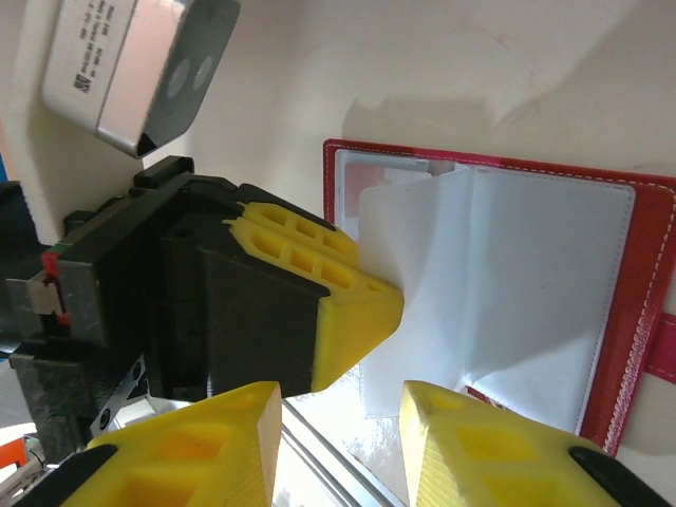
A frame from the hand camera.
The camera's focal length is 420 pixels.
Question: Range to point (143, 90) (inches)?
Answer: roughly 3.9in

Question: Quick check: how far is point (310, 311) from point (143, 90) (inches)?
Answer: roughly 2.8in

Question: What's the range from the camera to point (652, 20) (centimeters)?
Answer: roughly 11.2cm

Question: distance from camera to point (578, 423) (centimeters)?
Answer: roughly 14.4cm

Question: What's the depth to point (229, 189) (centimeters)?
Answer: roughly 15.2cm

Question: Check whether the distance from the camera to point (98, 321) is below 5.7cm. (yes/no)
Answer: no

